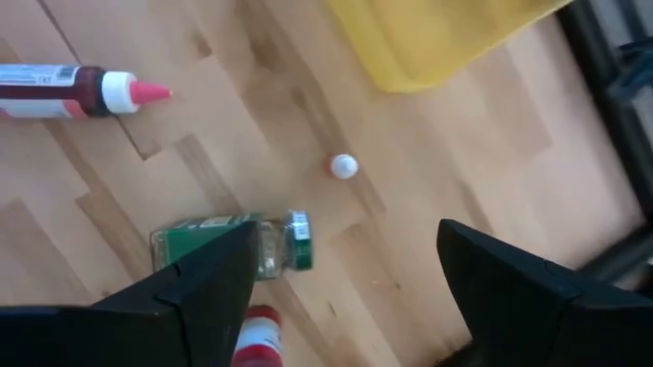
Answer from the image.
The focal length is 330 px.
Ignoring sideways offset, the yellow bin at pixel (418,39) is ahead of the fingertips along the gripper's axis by 15 centimetres.
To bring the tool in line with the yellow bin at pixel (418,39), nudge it right.
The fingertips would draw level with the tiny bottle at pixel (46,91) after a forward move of 12 centimetres.
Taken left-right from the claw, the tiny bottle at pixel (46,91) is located 19 centimetres left.
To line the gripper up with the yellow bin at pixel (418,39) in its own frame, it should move 5 centimetres right and 7 centimetres up.
